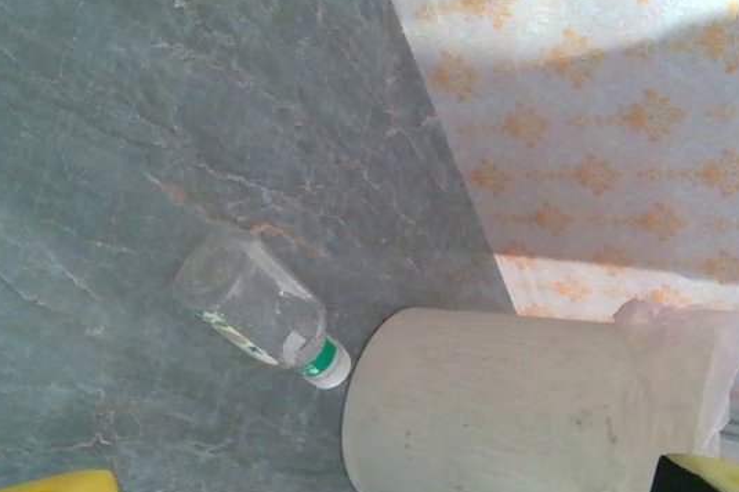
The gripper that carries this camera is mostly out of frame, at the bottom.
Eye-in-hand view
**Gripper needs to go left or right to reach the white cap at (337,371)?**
Hmm, left.

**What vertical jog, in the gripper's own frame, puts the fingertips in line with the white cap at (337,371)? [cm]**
It's 19.0 centimetres down.

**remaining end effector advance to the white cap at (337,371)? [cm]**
Around 30.3 centimetres to go.

